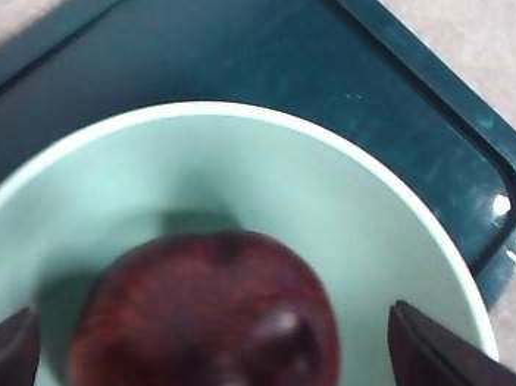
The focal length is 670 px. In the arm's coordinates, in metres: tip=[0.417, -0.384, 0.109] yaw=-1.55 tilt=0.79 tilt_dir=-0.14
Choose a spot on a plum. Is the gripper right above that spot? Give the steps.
Plum: pixel (208, 361)
Going straight down, the gripper lands at: (212, 335)
Error right in the image ≈ -0.001 m
Error up in the image ≈ -0.005 m
Image right, in the arm's axes = (cos(yaw), sin(yaw)) = (cos(-1.55), sin(-1.55)) = (0.021, -1.000)
Image up, in the arm's axes = (-sin(yaw), cos(yaw)) = (1.000, 0.021)
Move = error right × image right + error up × image up = -0.001 × (0.021, -1.000) + (-0.005) × (1.000, 0.021) = (-0.005, 0.001) m
New position = tip + move = (0.417, -0.384) + (-0.005, 0.001) = (0.412, -0.383) m
Length of the move = √((-0.005)² + 0.001²) = 0.005 m
Lined up (within 0.02 m)? 0.005 < 0.02, so yes
